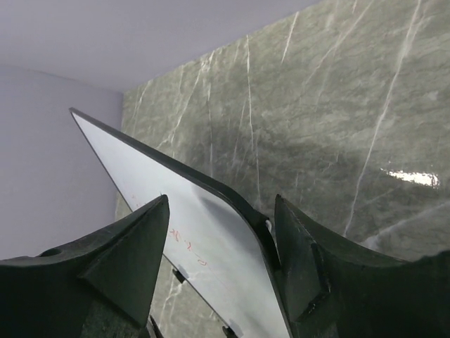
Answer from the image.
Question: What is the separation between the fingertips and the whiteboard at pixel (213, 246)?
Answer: The gap is 6.2 centimeters.

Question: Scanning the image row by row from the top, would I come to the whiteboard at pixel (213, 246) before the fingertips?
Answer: No.

